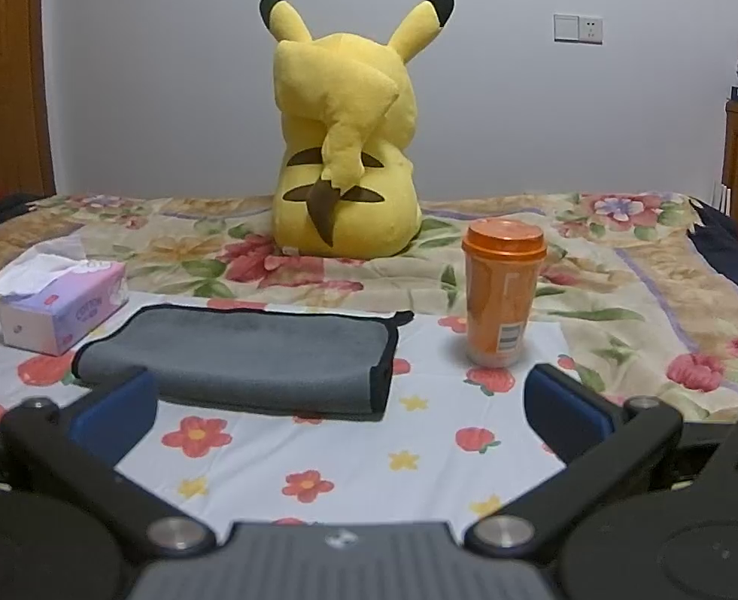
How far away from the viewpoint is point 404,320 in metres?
0.627

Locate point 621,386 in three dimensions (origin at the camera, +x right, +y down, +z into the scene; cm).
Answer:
(25.5, 9.2, 51.8)

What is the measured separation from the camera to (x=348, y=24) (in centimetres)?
164.7

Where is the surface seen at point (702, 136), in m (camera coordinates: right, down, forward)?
(1.179, -0.538, 1.640)

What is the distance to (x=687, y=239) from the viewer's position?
897 millimetres

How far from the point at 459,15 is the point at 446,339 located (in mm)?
1396

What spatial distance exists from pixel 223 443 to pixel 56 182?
202.1 centimetres

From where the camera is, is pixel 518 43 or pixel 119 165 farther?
pixel 119 165

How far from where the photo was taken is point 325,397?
45.8 centimetres

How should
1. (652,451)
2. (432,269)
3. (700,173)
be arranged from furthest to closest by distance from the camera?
1. (700,173)
2. (432,269)
3. (652,451)

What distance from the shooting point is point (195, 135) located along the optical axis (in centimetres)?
184.5

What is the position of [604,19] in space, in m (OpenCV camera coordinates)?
(0.787, -0.894, 1.540)

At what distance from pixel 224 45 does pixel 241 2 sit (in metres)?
0.160

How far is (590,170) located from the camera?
5.740ft

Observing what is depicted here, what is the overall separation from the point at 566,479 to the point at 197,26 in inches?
77.64

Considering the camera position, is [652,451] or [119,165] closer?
[652,451]

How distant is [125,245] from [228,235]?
19.1cm

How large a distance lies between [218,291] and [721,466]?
29.05 inches

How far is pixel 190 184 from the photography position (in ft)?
6.298

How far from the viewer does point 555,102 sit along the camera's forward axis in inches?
65.91

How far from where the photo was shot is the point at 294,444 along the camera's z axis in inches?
16.81

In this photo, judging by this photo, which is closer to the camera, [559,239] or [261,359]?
[261,359]

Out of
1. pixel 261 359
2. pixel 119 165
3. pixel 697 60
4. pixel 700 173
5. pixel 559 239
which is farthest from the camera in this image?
pixel 119 165
